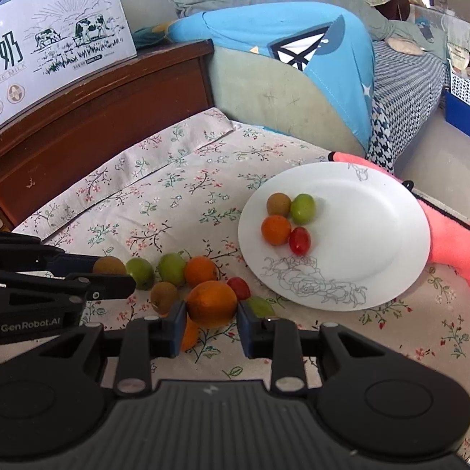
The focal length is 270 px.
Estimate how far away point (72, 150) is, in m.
0.37
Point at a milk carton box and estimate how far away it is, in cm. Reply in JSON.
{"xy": [21, 51], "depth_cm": 25.9}
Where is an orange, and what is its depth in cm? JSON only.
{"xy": [212, 302], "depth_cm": 13.6}
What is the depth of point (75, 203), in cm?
37.8
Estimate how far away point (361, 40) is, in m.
0.24
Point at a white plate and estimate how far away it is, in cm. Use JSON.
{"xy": [369, 227], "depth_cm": 24.9}
